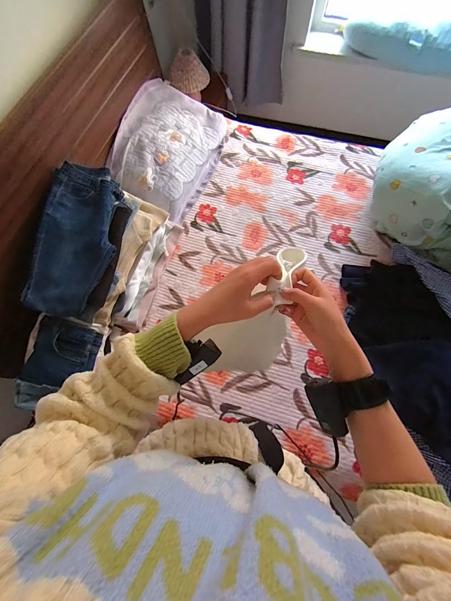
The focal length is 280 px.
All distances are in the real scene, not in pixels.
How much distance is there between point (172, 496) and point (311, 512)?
5.45 inches

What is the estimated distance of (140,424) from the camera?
0.351m

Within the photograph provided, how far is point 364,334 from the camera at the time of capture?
1.082 meters

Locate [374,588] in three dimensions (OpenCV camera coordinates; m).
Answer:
(0.099, 0.192, 0.183)

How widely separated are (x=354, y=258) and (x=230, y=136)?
34.97 inches

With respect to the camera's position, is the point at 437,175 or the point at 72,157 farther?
the point at 72,157

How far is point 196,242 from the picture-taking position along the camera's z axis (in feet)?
3.997

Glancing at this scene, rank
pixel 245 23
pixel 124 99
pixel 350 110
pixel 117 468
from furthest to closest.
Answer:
pixel 350 110, pixel 245 23, pixel 124 99, pixel 117 468

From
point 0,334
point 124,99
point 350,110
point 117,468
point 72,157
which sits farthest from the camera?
point 350,110

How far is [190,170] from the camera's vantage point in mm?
1248

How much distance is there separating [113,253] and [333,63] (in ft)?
5.450

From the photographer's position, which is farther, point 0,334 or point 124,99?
point 124,99

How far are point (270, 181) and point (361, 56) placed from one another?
960mm

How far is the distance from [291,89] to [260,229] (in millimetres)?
1119

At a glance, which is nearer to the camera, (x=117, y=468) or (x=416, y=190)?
(x=117, y=468)

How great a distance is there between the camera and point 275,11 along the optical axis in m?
1.363

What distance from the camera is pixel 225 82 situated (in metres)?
1.635

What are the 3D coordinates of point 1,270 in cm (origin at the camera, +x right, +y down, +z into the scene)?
(-70.6, -9.4, 86.8)

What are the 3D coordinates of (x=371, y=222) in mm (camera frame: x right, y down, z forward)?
(645, -343, 1214)

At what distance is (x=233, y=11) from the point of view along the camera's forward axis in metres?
1.366

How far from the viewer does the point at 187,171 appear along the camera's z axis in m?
1.243

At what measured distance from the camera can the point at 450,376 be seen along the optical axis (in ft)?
2.986

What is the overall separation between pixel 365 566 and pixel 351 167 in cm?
148.6
